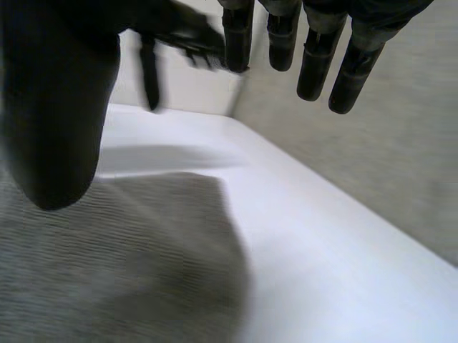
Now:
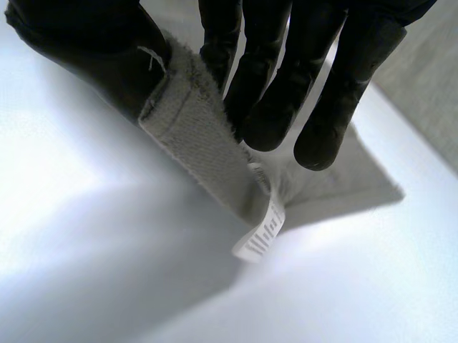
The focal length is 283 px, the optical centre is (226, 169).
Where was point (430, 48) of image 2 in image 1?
[442, 185]
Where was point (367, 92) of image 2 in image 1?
[393, 239]
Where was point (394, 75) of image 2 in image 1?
[413, 213]
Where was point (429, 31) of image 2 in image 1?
[433, 168]
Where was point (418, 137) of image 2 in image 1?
out of view
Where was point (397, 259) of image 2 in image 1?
out of view
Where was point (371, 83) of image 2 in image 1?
[390, 223]
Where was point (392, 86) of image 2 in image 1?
[415, 224]
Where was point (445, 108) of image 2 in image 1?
out of view
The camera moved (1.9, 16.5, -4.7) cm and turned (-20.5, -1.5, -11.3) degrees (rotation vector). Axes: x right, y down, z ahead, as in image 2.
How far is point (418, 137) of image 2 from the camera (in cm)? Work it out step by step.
In image 1: out of view, so can't triangulate
Depth by eye ≈ 57.8 cm
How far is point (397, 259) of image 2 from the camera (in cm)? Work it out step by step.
In image 1: out of view, so can't triangulate
Depth by eye ≈ 33.1 cm
